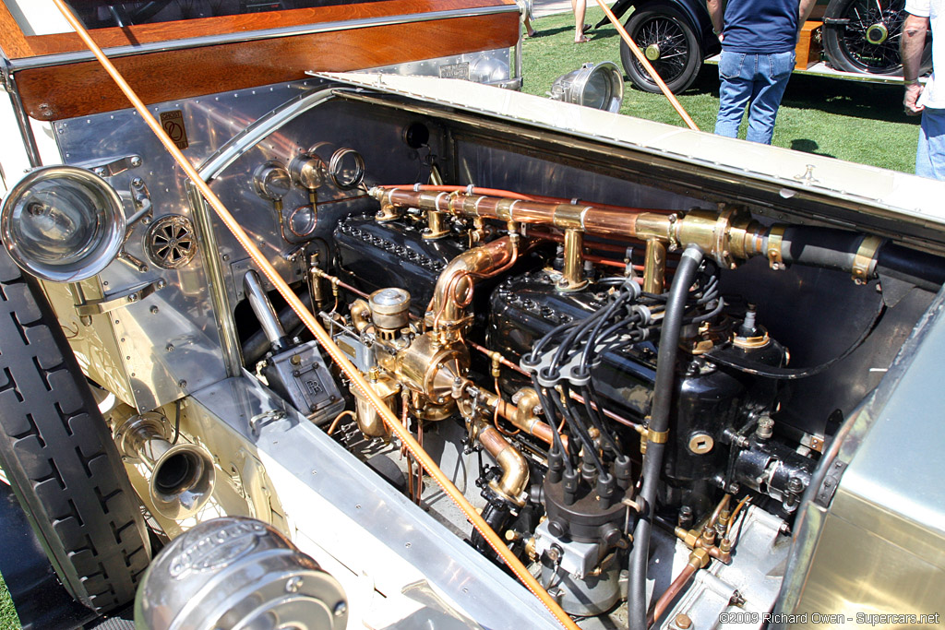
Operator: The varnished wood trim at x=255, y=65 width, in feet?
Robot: 0.3 ft
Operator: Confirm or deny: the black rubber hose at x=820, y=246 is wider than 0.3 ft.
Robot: No
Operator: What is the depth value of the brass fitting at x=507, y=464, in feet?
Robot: 5.4 ft
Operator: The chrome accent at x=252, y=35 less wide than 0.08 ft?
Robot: Yes
